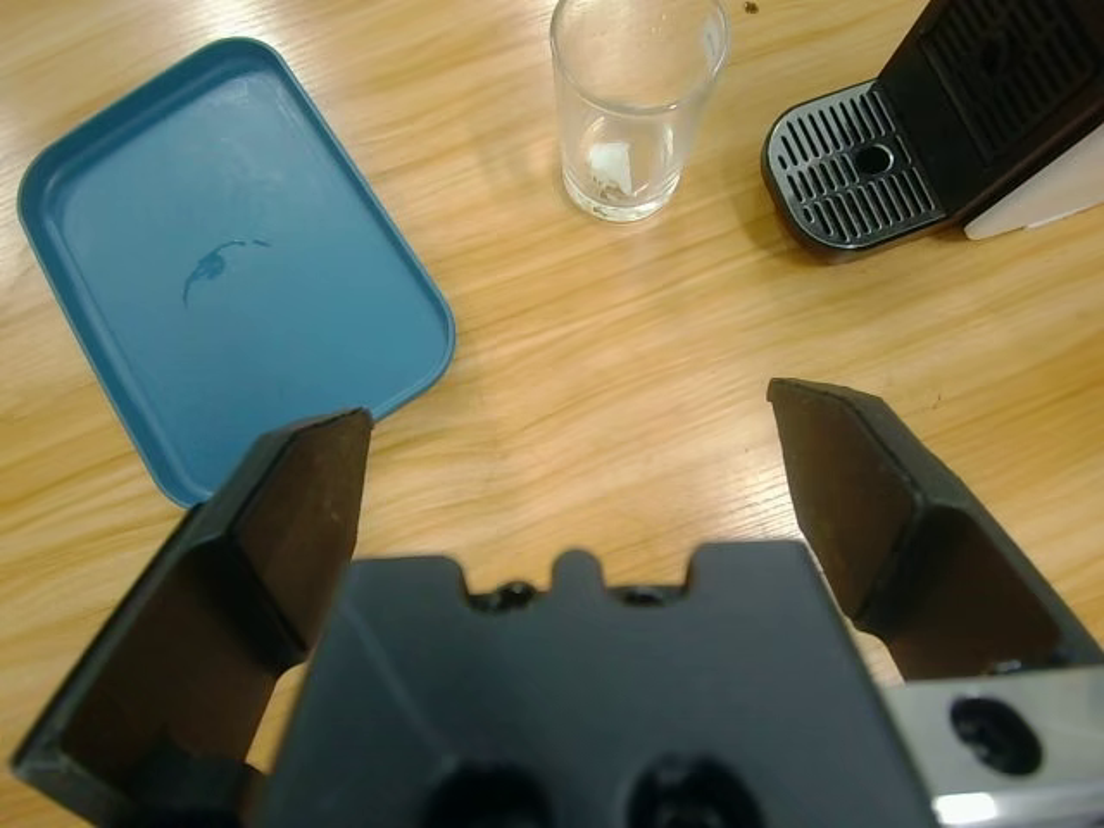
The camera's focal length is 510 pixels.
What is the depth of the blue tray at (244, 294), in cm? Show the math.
True size ≈ 17.2 cm
Edge pixels: (90, 362), (366, 185)
Apparent size = √((366 − 90)² + (362 − 185)²) = 328 px
Distance = focal length × true size ÷ apparent size = 510 × 17.2 ÷ 328 = 26.7 cm
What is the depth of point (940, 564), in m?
0.07
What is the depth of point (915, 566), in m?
0.08
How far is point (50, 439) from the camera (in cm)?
26.6
